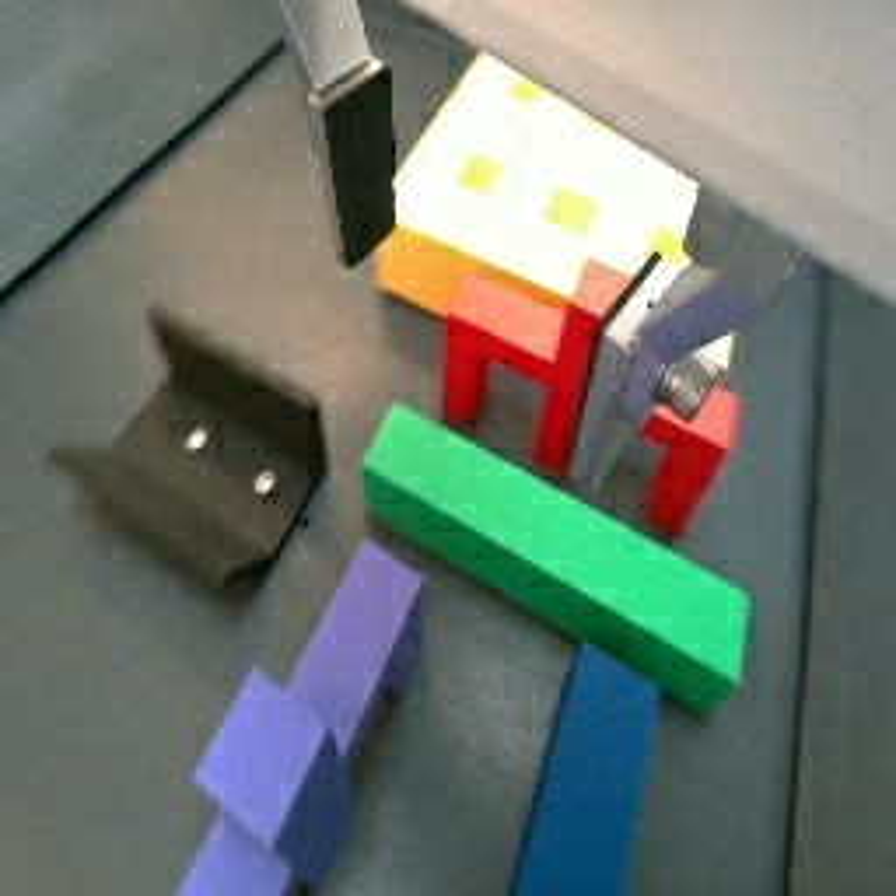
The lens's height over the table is 28 cm.
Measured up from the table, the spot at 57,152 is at 3 cm.
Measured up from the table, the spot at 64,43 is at 6 cm.
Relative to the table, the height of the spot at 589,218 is 5 cm.
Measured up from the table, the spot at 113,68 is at 4 cm.
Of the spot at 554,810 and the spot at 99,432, the spot at 554,810 is higher.
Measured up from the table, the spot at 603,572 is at 4 cm.
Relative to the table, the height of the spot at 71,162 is 2 cm.
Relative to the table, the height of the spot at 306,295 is 0 cm.
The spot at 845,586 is 2 cm above the table.
